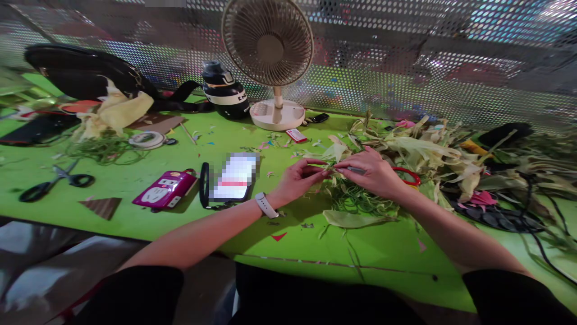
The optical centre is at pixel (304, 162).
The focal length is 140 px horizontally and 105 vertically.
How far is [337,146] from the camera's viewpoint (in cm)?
39.3

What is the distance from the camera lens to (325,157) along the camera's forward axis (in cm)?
40.5

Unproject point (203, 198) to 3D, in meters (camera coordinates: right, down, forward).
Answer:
(-0.222, 0.105, 0.311)

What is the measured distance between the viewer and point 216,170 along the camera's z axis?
37.9 centimetres

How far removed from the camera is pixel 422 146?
34.3 centimetres

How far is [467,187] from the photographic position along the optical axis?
35.0cm

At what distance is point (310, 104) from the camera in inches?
21.86

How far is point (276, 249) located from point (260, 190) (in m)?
0.157

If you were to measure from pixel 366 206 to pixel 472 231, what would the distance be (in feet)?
0.511

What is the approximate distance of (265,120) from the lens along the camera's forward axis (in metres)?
0.458

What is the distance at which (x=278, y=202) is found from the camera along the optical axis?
0.253 meters

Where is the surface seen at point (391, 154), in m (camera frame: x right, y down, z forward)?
(0.259, -0.033, 0.424)

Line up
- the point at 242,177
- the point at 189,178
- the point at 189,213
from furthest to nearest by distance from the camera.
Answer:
1. the point at 242,177
2. the point at 189,178
3. the point at 189,213

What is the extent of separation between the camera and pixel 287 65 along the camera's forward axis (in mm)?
336

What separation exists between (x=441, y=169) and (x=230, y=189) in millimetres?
581

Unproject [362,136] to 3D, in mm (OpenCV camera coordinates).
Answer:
(196, -116, 476)

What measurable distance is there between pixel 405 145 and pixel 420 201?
0.697ft

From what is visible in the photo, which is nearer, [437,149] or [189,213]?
[189,213]

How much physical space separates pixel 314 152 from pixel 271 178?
0.519 ft

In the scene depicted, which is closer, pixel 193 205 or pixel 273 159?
pixel 193 205

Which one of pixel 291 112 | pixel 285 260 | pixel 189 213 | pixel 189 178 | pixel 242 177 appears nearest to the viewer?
pixel 285 260

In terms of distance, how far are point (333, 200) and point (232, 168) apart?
30.1cm
